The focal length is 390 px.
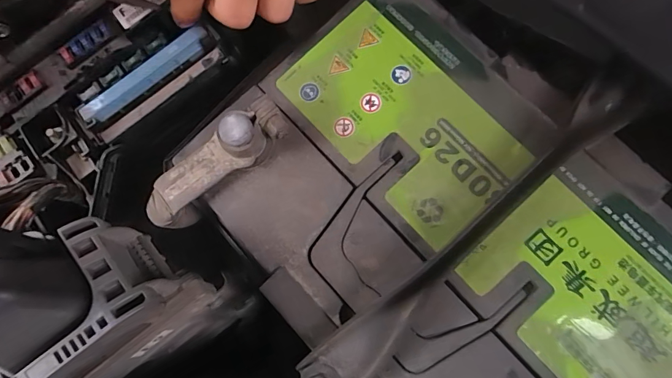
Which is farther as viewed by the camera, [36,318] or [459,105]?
[459,105]

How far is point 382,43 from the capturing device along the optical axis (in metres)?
0.209

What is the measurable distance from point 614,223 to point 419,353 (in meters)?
0.112

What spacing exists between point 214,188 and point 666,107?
228mm

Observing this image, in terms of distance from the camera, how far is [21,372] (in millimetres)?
124

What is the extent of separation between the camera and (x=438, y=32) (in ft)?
0.688

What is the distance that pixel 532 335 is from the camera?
0.603 ft

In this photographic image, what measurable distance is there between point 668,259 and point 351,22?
0.193 metres

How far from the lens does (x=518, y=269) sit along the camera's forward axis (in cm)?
18.8

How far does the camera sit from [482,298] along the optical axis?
0.185 meters

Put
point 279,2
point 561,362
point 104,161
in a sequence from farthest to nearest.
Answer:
point 104,161 > point 279,2 > point 561,362

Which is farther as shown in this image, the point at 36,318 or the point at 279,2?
the point at 279,2

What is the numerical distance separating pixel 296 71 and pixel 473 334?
160mm

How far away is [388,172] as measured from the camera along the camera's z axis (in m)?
0.198

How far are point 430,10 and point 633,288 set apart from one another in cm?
16.9

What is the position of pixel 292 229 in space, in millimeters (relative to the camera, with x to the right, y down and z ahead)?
(-22, 21, 193)

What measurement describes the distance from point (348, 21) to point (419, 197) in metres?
0.104

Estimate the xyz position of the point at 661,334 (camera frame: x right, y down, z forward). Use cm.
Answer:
(14.8, 6.6, 18.0)

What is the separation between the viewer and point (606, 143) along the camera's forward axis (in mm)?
193

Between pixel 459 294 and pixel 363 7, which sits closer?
pixel 459 294

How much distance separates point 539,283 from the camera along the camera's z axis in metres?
0.186

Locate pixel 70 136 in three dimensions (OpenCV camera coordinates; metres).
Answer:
(-0.154, -0.030, 0.218)

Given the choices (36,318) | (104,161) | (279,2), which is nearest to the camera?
(36,318)
